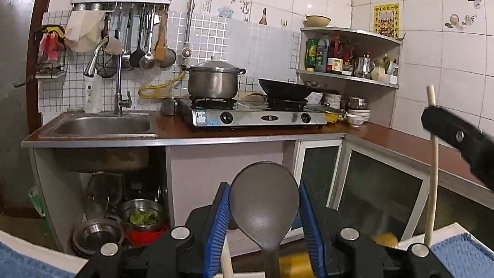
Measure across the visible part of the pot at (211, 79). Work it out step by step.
True span ≈ 17.9 cm
Opposite edges: (213, 60), (213, 98)
Span in pixels = 98 - 60 = 38 px
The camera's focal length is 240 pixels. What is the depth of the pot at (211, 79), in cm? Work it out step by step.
Distance = focal length * true span / span in pixels = 240 * 17.9 / 38 = 113.1 cm
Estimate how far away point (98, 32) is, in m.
0.960
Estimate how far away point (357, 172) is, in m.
1.202
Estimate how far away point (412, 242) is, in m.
0.370
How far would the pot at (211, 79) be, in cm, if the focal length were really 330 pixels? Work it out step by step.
Distance = focal length * true span / span in pixels = 330 * 17.9 / 38 = 155.4 cm
